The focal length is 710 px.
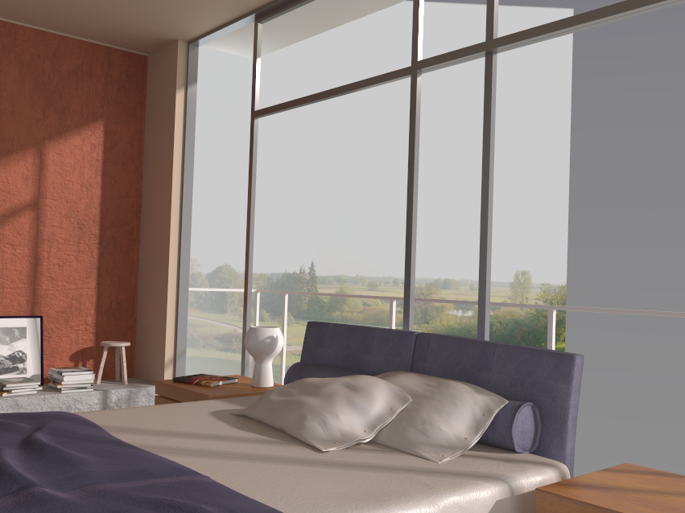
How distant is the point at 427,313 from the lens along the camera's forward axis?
2286cm

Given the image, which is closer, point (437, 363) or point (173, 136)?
point (437, 363)

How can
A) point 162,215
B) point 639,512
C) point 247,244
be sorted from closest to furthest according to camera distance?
1. point 639,512
2. point 247,244
3. point 162,215

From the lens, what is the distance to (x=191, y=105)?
19.9ft

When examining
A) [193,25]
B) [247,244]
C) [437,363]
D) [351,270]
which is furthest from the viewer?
[351,270]

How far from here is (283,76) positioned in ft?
75.8

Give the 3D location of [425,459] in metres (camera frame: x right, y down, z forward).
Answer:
(0.29, 0.71, 2.48)

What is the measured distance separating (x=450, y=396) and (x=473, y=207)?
20.7 metres

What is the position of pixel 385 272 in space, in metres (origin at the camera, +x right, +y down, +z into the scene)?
(1.38, 0.53, 22.89)

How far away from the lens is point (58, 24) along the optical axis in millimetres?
5773

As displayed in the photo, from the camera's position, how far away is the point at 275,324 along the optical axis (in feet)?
74.9

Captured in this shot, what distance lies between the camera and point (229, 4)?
520 cm

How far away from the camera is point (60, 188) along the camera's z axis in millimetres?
5964

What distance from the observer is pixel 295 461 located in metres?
2.41

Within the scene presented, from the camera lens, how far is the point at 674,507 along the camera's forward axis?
2.02m

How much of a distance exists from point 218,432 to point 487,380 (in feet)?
3.64

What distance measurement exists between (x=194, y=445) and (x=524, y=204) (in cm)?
2152

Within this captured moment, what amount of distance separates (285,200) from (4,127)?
17.3m

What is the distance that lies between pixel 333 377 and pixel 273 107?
7.94 ft

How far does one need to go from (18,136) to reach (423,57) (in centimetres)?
1897

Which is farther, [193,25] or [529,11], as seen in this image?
[529,11]

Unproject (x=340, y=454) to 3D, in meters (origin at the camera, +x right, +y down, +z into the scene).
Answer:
(-0.01, 0.70, 2.52)

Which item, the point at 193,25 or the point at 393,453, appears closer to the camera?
the point at 393,453
